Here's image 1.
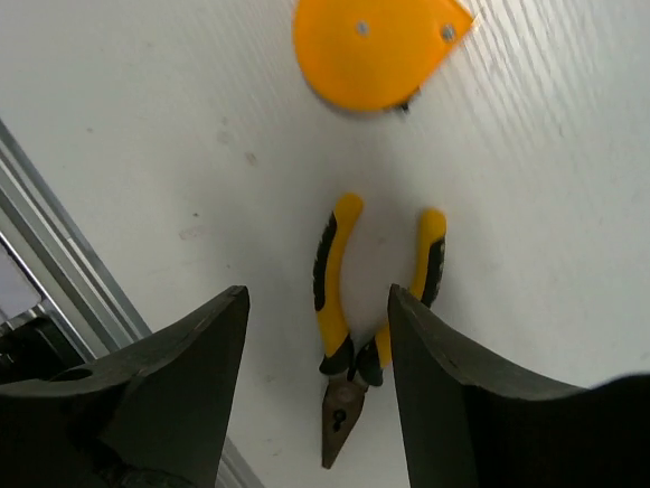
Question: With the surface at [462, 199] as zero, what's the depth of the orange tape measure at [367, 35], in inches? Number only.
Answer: -1.3

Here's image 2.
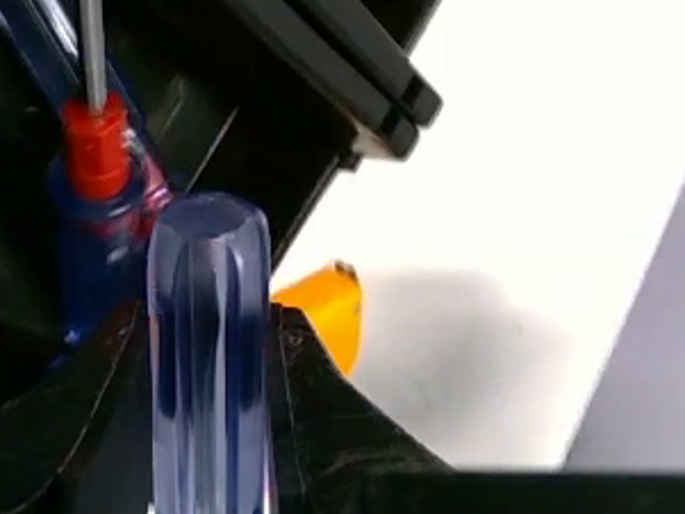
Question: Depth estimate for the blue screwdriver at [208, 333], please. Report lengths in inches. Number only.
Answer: 5.2

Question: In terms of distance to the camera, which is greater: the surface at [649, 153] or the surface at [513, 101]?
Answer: surface at [649, 153]

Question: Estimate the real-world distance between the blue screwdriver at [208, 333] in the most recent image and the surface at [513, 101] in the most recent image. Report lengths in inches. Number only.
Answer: 12.4

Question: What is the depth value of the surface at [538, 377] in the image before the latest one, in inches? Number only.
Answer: 3.0

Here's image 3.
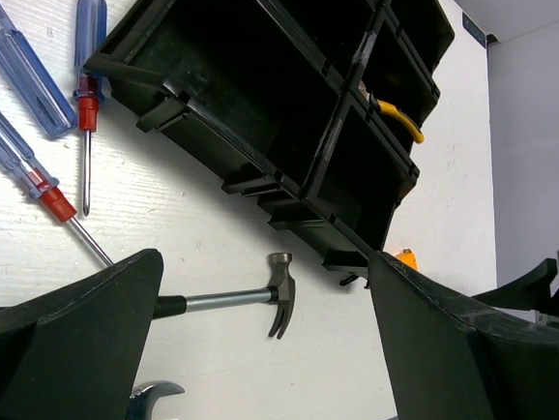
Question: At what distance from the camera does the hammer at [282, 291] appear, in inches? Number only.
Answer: 14.3

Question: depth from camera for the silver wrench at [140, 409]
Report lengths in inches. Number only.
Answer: 10.9

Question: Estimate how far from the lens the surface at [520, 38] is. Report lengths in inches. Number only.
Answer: 32.4

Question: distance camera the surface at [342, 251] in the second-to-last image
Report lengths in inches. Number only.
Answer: 14.8

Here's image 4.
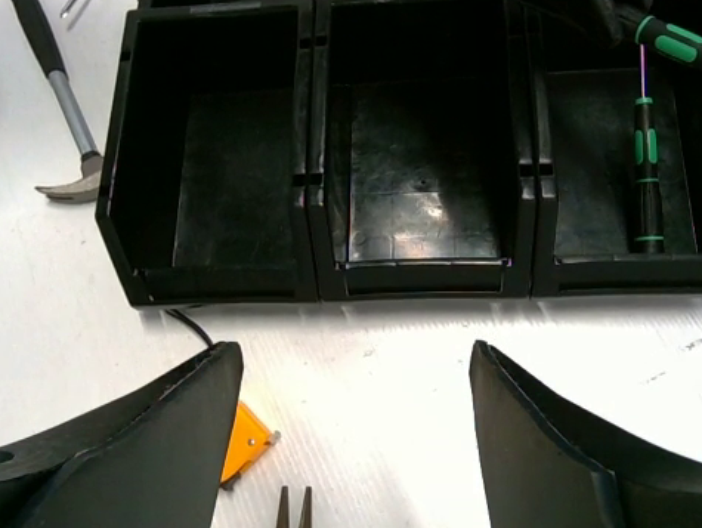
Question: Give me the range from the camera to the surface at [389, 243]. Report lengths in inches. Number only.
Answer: 15.0

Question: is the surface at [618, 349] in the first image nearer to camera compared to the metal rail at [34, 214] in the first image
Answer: yes

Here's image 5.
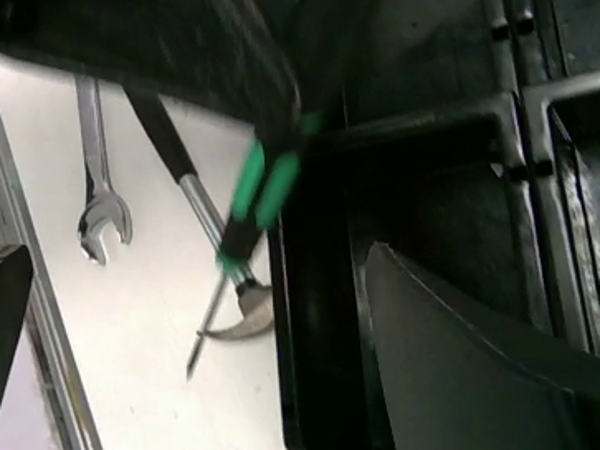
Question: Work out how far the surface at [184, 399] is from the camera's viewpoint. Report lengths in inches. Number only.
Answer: 16.7

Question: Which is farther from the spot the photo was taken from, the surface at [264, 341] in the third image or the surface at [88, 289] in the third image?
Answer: surface at [264, 341] in the third image

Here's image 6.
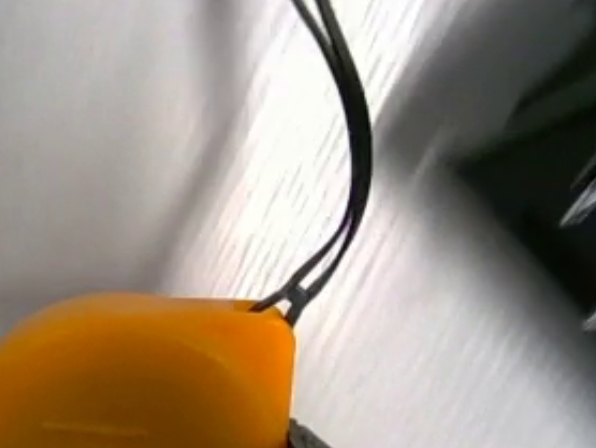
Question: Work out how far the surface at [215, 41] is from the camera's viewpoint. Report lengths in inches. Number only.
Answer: 7.4

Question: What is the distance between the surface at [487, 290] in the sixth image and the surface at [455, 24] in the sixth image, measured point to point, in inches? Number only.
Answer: 2.4

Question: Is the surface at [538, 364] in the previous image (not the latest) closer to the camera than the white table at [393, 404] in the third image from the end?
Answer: yes

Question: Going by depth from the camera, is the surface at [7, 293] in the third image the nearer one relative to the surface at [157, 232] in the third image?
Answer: yes

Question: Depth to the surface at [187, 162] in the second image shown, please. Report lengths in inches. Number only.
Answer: 11.3

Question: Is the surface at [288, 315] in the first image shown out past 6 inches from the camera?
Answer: yes

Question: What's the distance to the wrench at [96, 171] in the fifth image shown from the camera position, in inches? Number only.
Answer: 19.0

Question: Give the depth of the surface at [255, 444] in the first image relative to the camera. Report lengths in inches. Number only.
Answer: 10.7

